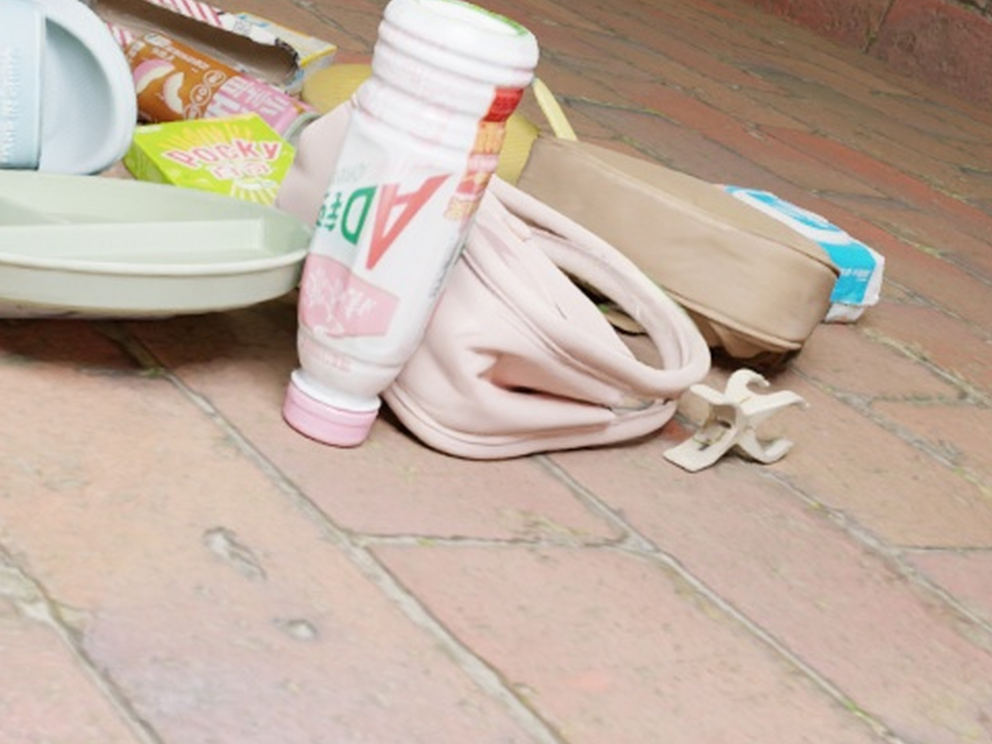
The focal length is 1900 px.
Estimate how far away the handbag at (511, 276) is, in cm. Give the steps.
Edge pixels: (284, 176), (669, 422)
Actual size ≈ 23.2 cm
Apparent size = √((669 - 284)² + (422 - 176)²) = 457 px
Distance from the camera = focal length × actual size / apparent size = 1900 × 23.2 / 457 = 96.5 cm
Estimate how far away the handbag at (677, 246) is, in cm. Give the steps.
Edge pixels: (530, 150), (820, 324)
Actual size ≈ 20.7 cm
Apparent size = √((820 - 530)² + (324 - 150)²) = 338 px
Distance from the camera = focal length × actual size / apparent size = 1900 × 20.7 / 338 = 116.4 cm
